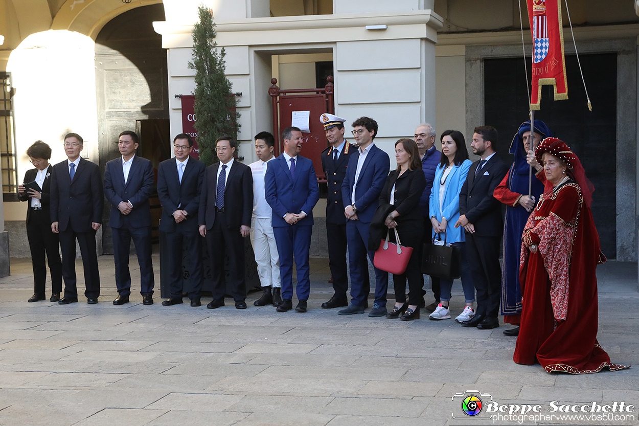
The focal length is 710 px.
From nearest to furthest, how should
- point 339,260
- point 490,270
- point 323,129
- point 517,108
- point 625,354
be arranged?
1. point 625,354
2. point 490,270
3. point 339,260
4. point 323,129
5. point 517,108

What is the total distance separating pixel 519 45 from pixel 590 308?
22.6ft

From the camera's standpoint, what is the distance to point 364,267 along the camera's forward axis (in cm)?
766

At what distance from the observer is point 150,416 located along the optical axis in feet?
14.7

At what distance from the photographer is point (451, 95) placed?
11352 mm

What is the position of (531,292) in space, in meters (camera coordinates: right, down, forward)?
(1.59, 0.59, 5.35)

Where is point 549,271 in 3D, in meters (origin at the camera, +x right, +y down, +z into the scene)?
(1.70, 0.43, 5.25)

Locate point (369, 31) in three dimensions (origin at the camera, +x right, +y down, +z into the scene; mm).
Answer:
(637, -2297, 9023)

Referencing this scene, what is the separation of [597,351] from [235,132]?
217 inches

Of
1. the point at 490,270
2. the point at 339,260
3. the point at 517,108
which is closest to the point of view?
the point at 490,270

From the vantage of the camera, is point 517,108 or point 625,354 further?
point 517,108

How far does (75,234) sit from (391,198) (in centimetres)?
396

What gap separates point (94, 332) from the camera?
22.8 ft

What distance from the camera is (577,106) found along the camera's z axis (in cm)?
1109

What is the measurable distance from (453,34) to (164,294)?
614 cm

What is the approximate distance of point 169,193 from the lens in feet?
27.0

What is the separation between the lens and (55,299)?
864cm

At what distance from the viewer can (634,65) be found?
10.7 meters

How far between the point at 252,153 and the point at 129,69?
4491 mm

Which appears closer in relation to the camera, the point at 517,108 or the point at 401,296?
the point at 401,296

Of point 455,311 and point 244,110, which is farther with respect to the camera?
point 244,110

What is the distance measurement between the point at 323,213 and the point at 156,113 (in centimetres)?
359

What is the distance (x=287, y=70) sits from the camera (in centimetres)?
1191
